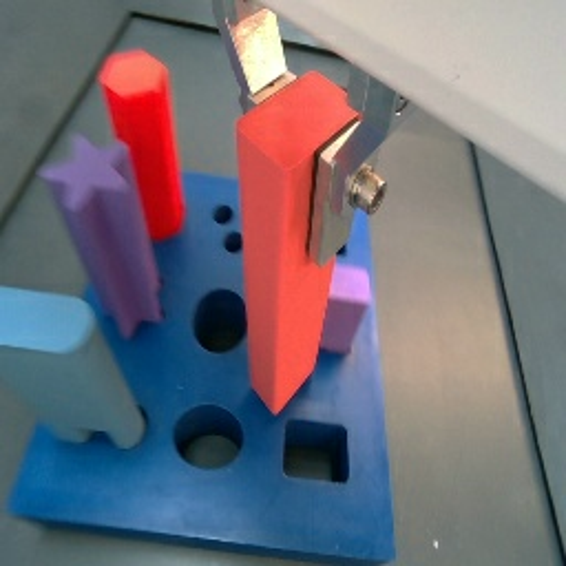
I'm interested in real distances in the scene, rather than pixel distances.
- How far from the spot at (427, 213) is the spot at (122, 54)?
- 45.6 centimeters
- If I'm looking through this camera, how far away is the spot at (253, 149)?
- 12.4 centimeters
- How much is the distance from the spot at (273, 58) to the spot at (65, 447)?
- 21.0 centimeters
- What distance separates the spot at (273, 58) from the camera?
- 13.6 centimeters
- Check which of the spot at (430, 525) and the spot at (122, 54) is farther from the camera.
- The spot at (122, 54)
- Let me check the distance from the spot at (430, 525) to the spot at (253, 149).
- 25.3 centimeters
